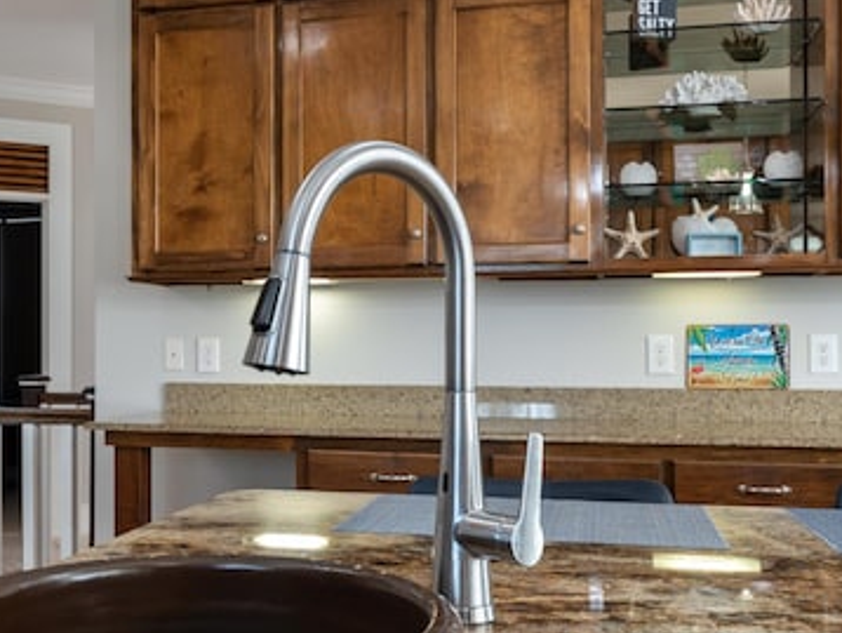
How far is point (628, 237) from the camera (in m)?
3.127
